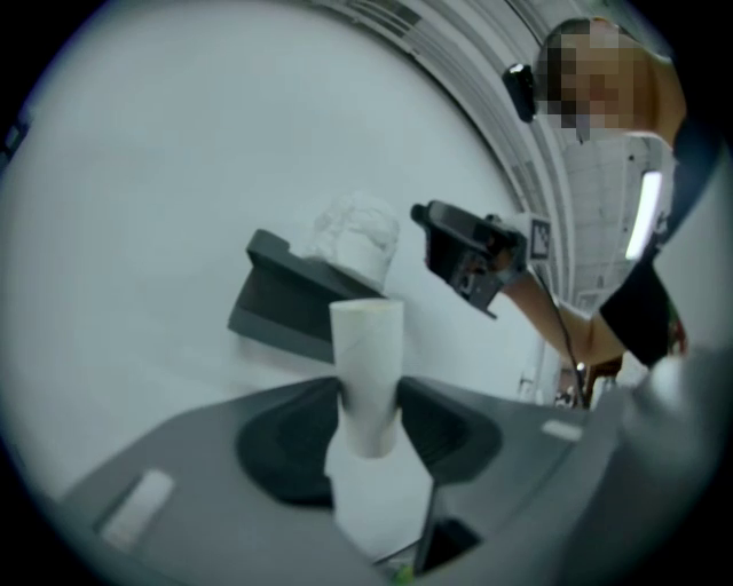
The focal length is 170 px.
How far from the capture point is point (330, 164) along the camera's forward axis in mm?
260

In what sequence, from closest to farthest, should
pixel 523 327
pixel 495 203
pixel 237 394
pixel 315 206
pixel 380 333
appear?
pixel 380 333 < pixel 237 394 < pixel 315 206 < pixel 495 203 < pixel 523 327

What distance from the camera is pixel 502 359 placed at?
0.654 metres

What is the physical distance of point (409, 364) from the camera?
1.066 feet

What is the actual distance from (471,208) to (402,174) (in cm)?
36.2

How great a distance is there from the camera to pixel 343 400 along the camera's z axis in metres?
0.091

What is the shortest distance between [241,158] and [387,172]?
283 millimetres

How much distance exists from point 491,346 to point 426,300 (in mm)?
451

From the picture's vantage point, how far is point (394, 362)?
0.091 m

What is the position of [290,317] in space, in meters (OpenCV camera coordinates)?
(-0.104, 0.034, 0.216)

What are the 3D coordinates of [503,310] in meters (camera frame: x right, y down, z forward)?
(0.609, 0.083, 0.664)

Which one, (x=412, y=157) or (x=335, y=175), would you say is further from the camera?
(x=412, y=157)

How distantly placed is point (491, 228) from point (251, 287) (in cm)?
29.3

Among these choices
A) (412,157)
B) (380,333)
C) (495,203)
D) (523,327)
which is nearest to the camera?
(380,333)

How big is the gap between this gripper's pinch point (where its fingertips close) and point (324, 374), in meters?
0.160

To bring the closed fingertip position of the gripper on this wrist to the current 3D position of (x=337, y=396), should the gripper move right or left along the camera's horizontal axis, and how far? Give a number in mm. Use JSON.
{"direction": "left", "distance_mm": 25}

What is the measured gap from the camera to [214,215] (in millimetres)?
168

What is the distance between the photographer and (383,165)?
12.86 inches

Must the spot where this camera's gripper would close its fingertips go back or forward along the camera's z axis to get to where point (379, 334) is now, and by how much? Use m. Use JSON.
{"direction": "back", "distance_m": 0.025}

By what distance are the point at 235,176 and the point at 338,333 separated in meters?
0.268

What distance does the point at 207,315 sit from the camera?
162 mm

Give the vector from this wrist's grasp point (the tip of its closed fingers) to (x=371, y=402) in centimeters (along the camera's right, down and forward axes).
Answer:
(-0.6, 0.7, -2.5)

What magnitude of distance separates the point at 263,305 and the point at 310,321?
66mm

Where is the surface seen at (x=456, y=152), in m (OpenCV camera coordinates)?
(0.375, -0.599, 0.572)

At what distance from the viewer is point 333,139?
266mm

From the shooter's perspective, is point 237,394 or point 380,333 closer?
point 380,333
